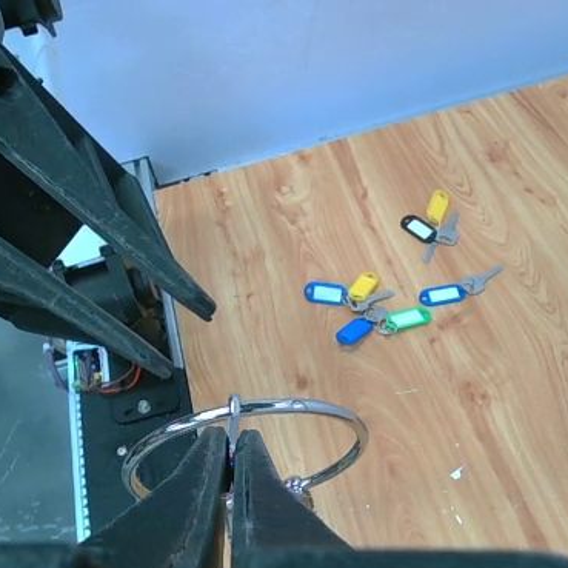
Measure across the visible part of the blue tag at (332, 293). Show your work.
Actual size ~ 4.6 cm
Edge pixels: (305, 293), (347, 293)
Size in pixels = 347 - 305 = 42 px
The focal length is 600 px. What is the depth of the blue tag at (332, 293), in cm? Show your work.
Distance = focal length * actual size / size in pixels = 600 * 4.6 / 42 = 65.7 cm
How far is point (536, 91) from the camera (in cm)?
78.9
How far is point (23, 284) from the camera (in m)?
0.169
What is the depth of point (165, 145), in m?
0.825
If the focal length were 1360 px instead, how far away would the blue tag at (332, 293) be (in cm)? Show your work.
Distance = focal length * actual size / size in pixels = 1360 * 4.6 / 42 = 149.0 cm
